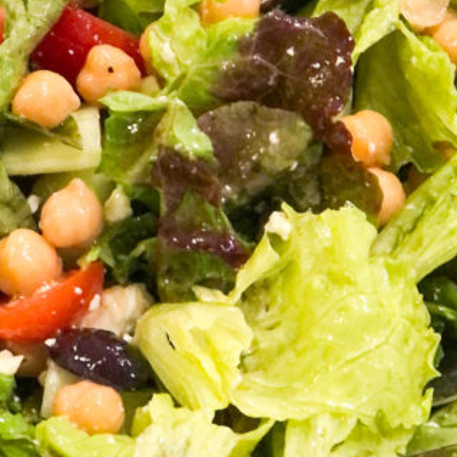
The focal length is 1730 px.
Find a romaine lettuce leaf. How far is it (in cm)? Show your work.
Location: (333, 327)
Endpoints: (284, 212), (390, 427)
Size in pixels = √((390 - 284)² + (427 - 212)²) = 240 px
Physical size ≈ 3.6 cm
Depth = focal length · physical size / size in pixels = 1730 · 3.6 / 240 = 25.9 cm
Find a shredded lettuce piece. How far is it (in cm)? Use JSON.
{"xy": [25, 36], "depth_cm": 28.0}
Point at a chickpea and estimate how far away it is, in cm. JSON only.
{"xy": [23, 262], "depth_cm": 26.6}
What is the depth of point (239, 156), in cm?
26.9
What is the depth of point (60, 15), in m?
0.285
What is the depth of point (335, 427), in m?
0.251
